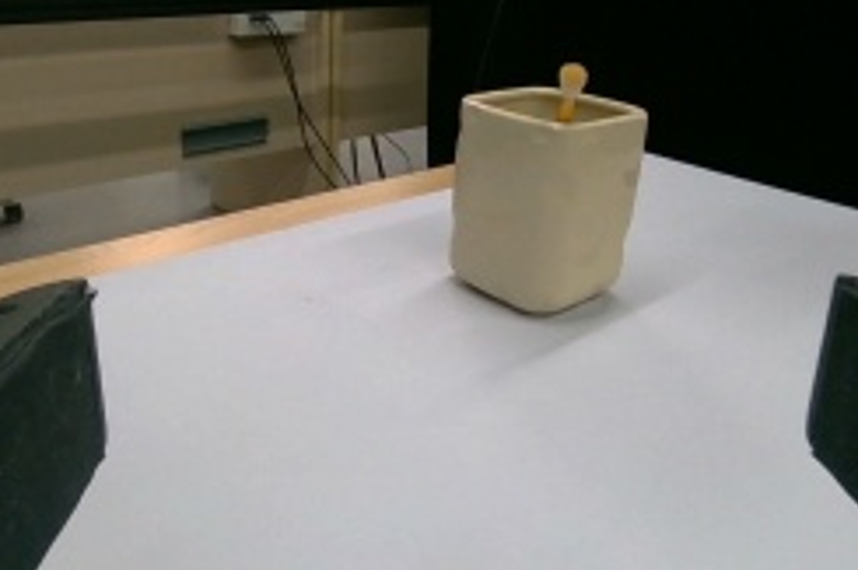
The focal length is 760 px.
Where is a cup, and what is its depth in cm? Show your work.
Location: (544, 169)
Endpoints: (458, 189), (631, 213)
Size in the image = √((631 - 458)² + (213 - 189)²) = 175 px
True size ≈ 9.5 cm
Distance from the camera = focal length · true size / size in the image = 760 · 9.5 / 175 = 41.3 cm
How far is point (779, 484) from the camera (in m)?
0.294
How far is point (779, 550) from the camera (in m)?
0.261
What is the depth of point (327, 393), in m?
0.344
